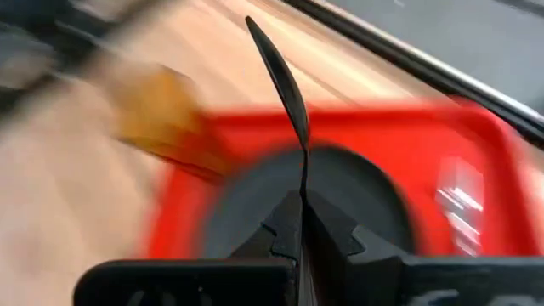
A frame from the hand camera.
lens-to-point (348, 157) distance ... 13.5 inches
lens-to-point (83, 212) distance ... 17.6 inches
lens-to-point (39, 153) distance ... 21.1 inches
